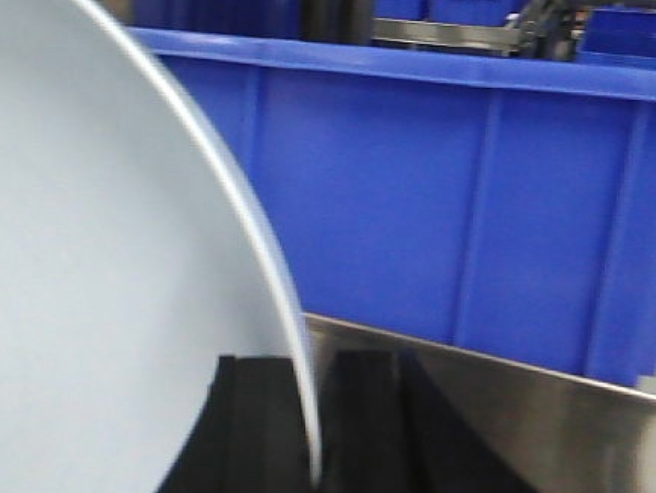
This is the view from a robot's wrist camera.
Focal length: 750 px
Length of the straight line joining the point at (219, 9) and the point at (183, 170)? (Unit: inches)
36.1 in
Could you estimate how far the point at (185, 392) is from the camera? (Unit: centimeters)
14.6 cm
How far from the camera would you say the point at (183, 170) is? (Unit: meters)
0.131 m
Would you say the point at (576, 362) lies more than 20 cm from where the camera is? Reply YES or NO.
YES
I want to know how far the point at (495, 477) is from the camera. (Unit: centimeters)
8.3 cm
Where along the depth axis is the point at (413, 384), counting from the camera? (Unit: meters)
0.106 m
